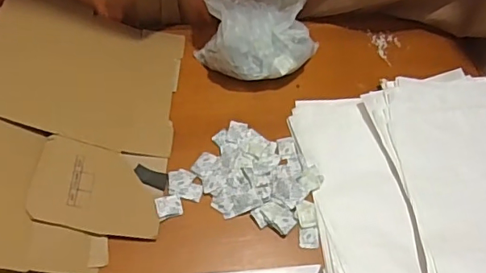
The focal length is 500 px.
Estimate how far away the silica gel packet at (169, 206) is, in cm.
74.4
